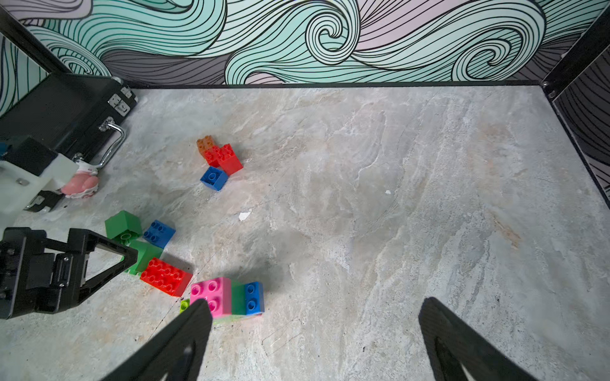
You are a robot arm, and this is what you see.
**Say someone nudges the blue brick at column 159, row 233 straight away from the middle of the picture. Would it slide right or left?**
Left

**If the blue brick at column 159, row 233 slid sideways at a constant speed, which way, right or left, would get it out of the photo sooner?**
Left

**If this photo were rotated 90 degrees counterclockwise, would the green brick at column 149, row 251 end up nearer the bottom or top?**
Bottom

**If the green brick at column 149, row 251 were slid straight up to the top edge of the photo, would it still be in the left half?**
Yes

